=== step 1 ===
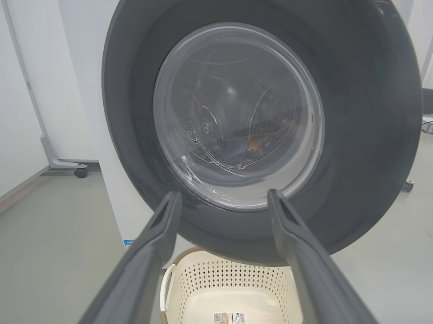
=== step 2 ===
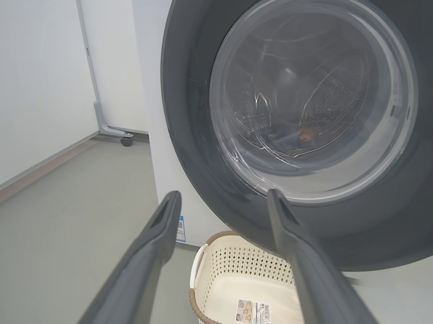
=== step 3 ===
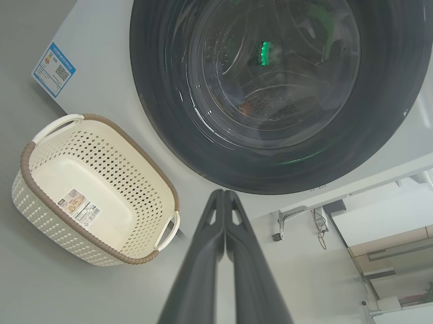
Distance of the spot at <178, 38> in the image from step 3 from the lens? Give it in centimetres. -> 35.8
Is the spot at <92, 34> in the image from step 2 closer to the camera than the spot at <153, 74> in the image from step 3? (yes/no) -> no
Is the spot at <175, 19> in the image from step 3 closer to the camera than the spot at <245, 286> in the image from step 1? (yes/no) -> yes
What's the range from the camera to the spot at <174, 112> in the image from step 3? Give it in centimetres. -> 41.9
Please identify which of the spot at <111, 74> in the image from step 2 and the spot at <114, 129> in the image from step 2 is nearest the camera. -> spot at <111, 74> in the image from step 2
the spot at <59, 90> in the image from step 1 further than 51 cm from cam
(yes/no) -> yes
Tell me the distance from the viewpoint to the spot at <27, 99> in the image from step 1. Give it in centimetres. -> 91.3
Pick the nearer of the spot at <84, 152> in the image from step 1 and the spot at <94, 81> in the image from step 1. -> spot at <94, 81> in the image from step 1
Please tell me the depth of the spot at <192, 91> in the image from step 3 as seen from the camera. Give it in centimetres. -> 40.9
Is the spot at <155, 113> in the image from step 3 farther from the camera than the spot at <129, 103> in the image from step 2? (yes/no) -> no
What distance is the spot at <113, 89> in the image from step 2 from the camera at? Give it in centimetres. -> 103.3
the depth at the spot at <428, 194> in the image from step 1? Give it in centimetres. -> 92.8
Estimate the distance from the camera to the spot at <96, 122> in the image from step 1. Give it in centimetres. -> 39.0
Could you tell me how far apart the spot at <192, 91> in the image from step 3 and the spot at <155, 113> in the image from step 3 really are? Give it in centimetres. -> 8.1
